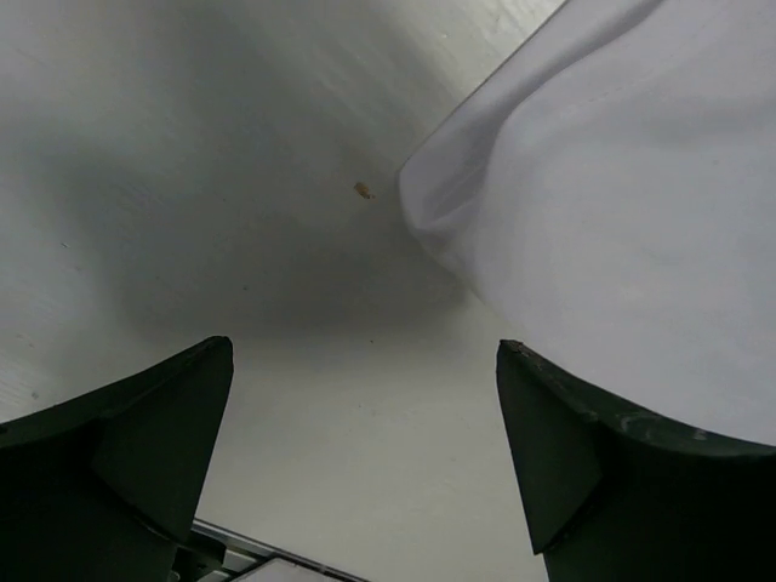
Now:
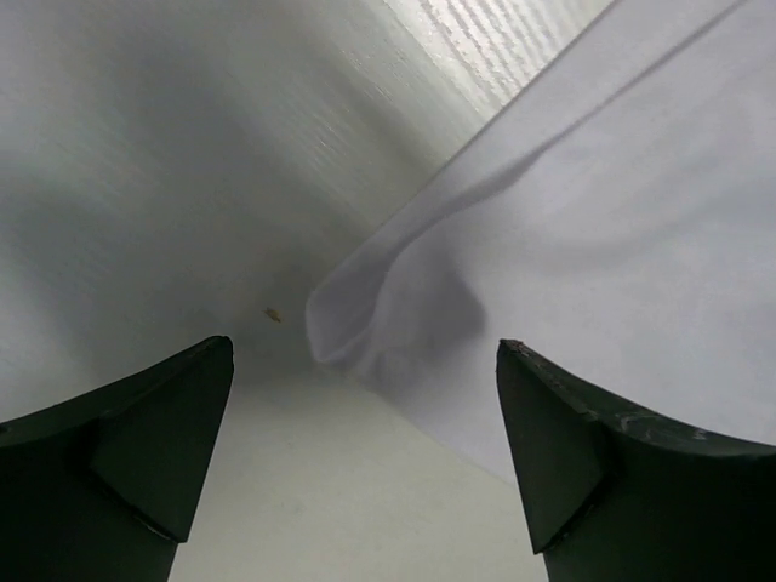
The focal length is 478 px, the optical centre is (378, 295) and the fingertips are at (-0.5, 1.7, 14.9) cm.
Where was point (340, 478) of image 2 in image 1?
[420, 381]
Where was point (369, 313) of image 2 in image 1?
[479, 176]
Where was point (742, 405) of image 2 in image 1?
out of view
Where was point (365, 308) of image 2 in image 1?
[474, 172]
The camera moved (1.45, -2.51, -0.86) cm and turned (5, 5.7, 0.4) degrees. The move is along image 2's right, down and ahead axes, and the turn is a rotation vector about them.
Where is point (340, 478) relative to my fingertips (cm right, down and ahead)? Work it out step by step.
Match in image 1: (420, 381)
Lens distortion: small
With the camera's turn undone = (420, 381) rotated by (-5, -5.7, -0.4) degrees = (373, 424)
Parallax in y = 424 - 478 = -54 px
Pixels from centre = 424 - 295 = 129 px
Depth = (focal length * move down - pixels from centre * move ahead) / parallax = (478 * (-2.51) - 129 * (-0.86)) / (-54) = (-1199.78 - (-110.94)) / (-54) = -1088.84 / (-54) = 20.2 cm
Right of the camera = (x - centre x) * depth / focal length = (340 - 378) * 20.2 / 478 = -1.6 cm
Down from the camera = (y - centre y) * depth / focal length = (478 - 295) * 20.2 / 478 = 7.7 cm
Offset = (right, down, depth) - fingertips = (-1.6, 7.7, 20.2) - (-0.5, 1.7, 14.9) = (-1.1, 6.0, 5.3) cm
If I closed now, would that point be between the fingertips? no
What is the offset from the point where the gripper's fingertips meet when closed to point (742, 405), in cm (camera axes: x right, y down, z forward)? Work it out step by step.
Match in image 1: out of view, so can't triangulate
Depth by eye ≈ 20.3 cm
Right of the camera ≈ 15.7 cm
Down from the camera ≈ 4.7 cm
Offset = (right, down, depth) - fingertips = (15.7, 4.7, 20.3) - (-0.5, 1.7, 14.9) = (16.2, 3.0, 5.4) cm
If I closed now, would that point be between the fingertips? no
